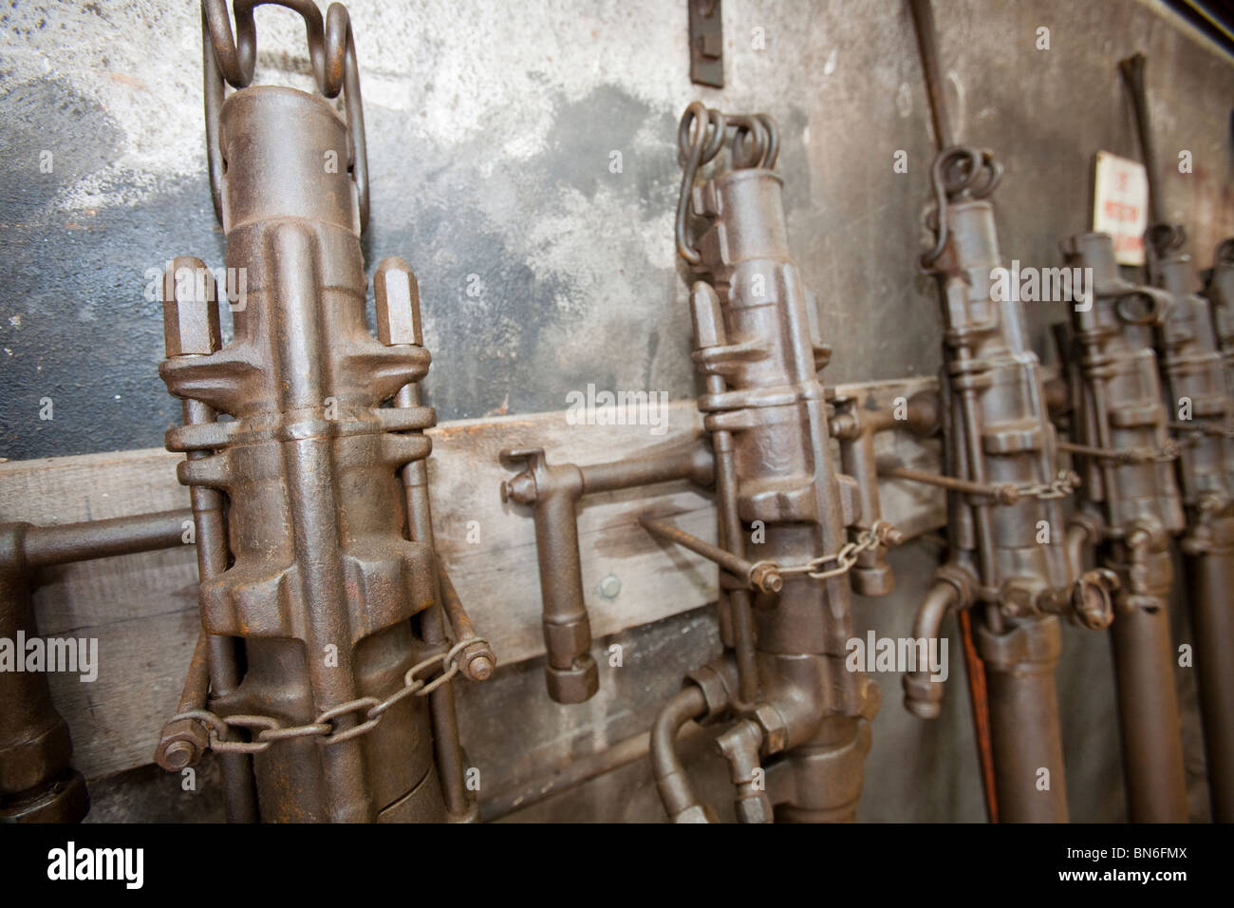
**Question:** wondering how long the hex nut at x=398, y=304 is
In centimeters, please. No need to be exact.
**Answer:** 5

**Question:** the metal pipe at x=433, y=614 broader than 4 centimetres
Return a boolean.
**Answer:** False

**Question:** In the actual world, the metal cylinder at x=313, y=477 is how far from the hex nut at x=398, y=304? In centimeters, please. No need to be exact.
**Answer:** 12

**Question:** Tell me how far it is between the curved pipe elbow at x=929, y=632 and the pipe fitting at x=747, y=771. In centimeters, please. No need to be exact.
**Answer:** 26

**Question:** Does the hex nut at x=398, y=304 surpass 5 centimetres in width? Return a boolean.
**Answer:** False

